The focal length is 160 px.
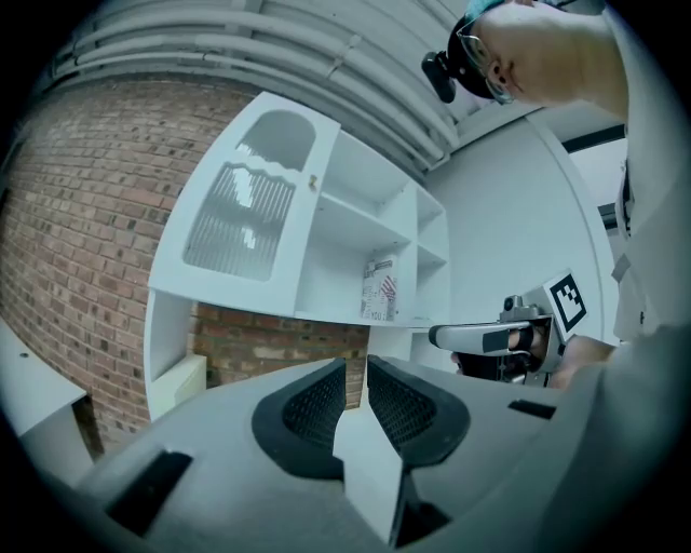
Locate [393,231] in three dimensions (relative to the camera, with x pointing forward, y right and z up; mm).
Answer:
(549, 152, 160)

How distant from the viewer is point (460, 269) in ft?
3.176

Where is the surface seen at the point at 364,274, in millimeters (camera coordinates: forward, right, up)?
(745, 66, 11)

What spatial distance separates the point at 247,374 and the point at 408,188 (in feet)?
3.377

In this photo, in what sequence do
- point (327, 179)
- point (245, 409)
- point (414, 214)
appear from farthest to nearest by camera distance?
point (327, 179) → point (414, 214) → point (245, 409)

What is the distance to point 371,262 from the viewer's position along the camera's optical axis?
71.7 cm

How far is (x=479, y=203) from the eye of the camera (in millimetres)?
898

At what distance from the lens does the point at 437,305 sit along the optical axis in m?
0.735

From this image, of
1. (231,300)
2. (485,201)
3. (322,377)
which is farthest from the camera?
(485,201)

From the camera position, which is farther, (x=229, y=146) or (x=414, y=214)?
(x=414, y=214)

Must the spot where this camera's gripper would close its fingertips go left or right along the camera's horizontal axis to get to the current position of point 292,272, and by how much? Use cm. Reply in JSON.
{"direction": "left", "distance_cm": 12.9}

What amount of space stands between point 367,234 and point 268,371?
650mm

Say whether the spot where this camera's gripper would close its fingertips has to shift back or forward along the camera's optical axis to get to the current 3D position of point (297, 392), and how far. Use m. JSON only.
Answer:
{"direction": "back", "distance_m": 0.046}

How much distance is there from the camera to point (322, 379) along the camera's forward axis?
3.17 inches

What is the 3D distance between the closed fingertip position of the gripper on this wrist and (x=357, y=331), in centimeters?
70.2

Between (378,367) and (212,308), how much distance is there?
24.88 inches

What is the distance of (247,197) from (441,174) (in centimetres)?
154.9

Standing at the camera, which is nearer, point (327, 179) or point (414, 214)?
point (414, 214)

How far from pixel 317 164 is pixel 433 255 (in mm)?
588

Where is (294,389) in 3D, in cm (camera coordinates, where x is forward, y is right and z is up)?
(6.7, -2.7, -5.3)

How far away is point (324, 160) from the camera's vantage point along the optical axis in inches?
15.88

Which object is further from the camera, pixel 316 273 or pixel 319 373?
pixel 316 273

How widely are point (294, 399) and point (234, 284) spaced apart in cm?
28.9

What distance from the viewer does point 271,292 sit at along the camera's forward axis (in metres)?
0.306

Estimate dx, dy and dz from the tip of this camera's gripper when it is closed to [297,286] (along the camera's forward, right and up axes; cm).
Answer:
(22.4, -11.8, 3.3)

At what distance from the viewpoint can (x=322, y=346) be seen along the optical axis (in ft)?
2.220

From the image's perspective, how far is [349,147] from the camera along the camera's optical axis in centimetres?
53.5
